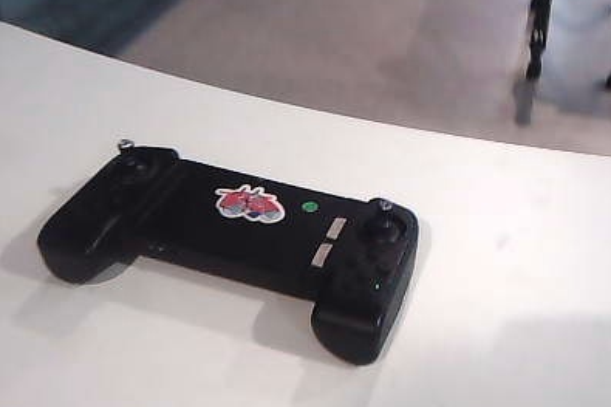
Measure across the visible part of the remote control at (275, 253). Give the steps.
Physical size: about 21.2 cm
Opposite edges: (74, 196), (404, 291)
Size in pixels = sqrt((404 - 74)^2 + (291 - 196)^2) = 343 px
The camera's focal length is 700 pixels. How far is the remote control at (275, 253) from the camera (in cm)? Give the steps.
Depth = focal length * physical size / size in pixels = 700 * 21.2 / 343 = 43.3 cm
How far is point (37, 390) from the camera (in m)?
0.381
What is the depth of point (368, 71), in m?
1.969
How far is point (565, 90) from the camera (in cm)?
191.0
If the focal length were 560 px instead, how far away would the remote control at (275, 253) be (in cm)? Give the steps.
Depth = focal length * physical size / size in pixels = 560 * 21.2 / 343 = 34.6 cm
